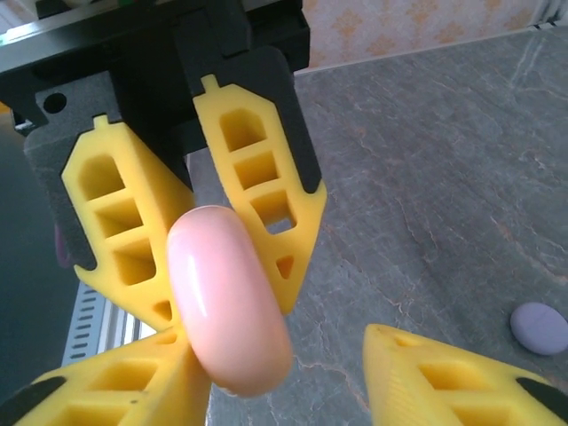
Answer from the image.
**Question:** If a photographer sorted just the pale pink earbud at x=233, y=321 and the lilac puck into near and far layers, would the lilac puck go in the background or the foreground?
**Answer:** the background

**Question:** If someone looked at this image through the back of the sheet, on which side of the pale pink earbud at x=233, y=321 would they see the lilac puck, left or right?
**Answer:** left

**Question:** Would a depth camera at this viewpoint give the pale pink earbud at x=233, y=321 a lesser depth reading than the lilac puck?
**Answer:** yes

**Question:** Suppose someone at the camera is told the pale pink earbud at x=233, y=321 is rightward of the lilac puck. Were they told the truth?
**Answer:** no

